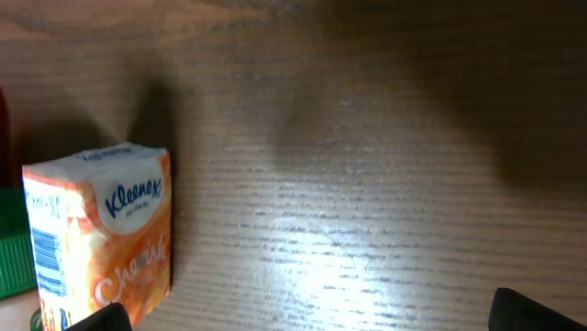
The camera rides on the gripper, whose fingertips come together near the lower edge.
1. would 2 inches of forward travel leave the gripper short of the barcode @ column 45, row 241
no
2. What about the orange tissue pack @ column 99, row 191, within 1.3 inches of the jaw tips?
no
3. If the end effector should aim straight at the barcode @ column 45, row 241, what in-plane move is needed? A rough figure will do. Use a full sentence.
Pointing the fingers straight at the barcode @ column 45, row 241 calls for a shift of 3 inches to the left and 0 inches up.
